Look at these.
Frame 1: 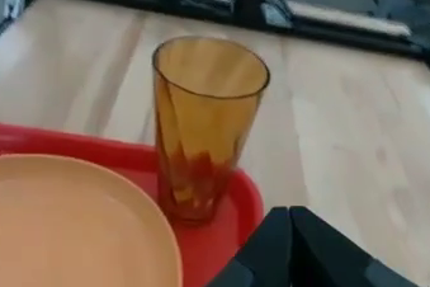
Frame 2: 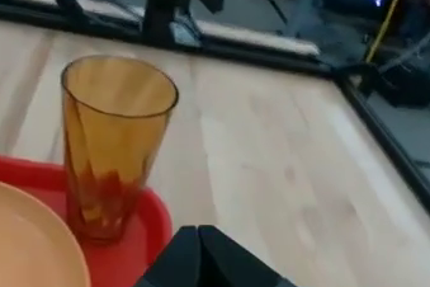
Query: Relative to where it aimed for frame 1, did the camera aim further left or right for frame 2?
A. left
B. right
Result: B.
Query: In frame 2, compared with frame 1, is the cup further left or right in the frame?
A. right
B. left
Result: B.
